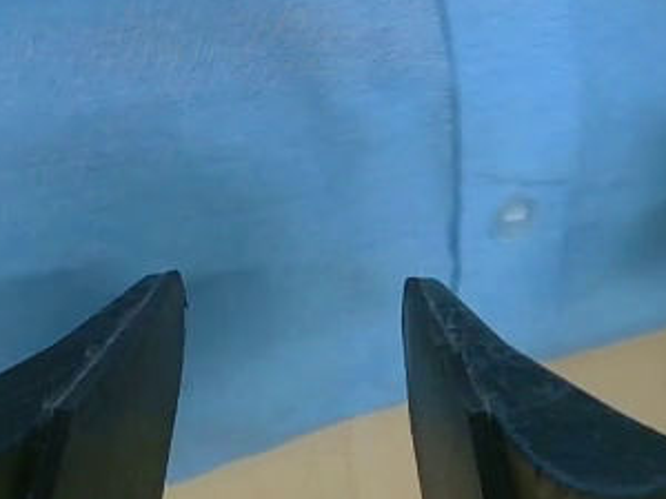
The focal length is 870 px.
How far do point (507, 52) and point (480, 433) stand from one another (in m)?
0.165

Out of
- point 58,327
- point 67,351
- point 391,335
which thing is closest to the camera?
point 67,351

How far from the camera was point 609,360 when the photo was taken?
0.280 meters

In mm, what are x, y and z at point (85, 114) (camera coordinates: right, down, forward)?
(-54, -30, 188)

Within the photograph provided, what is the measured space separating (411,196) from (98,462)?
142mm

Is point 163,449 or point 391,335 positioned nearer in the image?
point 163,449

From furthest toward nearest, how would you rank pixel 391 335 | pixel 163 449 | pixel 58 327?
pixel 391 335 → pixel 58 327 → pixel 163 449

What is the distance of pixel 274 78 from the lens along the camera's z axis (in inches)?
8.07

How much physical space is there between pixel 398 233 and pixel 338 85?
0.043 metres

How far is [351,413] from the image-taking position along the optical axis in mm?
249

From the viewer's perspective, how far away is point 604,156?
0.822ft

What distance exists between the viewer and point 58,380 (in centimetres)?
9.7

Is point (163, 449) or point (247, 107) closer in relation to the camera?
point (163, 449)

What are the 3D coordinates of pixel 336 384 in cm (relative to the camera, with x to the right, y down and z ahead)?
(0.1, 3.6, 23.5)

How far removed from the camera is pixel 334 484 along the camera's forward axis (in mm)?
255

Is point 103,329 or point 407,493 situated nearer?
point 103,329

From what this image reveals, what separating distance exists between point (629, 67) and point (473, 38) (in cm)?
5.5

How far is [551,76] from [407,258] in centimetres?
6.6

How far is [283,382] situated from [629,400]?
0.427ft

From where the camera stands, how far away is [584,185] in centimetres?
24.8

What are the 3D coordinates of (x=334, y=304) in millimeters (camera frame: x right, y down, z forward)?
(0, 14, 227)

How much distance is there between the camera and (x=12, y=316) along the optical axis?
18.9cm

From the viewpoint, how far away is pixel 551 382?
3.80 inches
